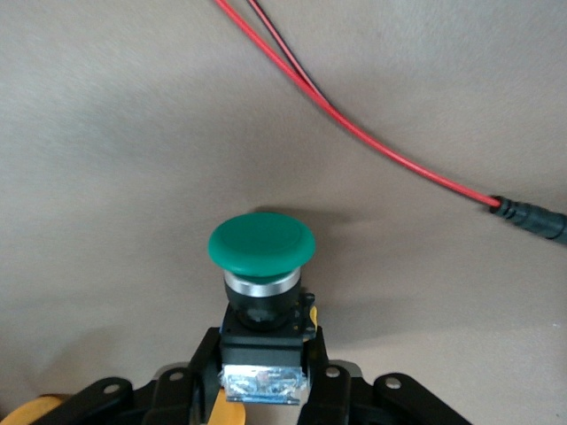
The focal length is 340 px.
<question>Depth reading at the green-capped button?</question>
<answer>12.4 cm</answer>
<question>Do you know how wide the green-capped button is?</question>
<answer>3.9 cm</answer>
